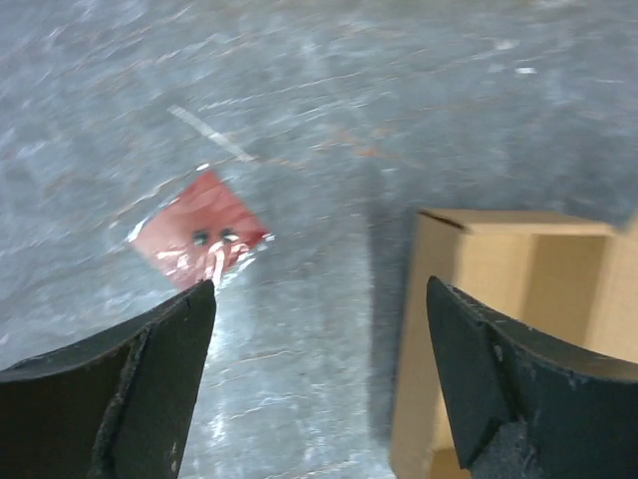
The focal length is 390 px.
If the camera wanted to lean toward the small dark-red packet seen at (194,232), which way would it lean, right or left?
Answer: Left
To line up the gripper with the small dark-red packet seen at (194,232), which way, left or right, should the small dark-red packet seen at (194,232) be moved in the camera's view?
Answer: Right
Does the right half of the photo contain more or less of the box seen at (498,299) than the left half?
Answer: More
